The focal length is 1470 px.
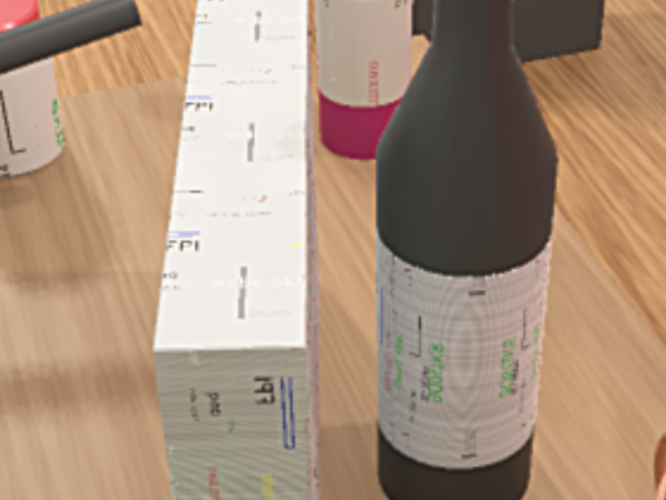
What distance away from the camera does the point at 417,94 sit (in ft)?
1.928

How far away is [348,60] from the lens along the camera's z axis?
35.91 inches

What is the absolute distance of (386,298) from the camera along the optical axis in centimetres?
63.8

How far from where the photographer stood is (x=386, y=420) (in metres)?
0.681

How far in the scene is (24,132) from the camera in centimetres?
92.3

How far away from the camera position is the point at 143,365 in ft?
2.607
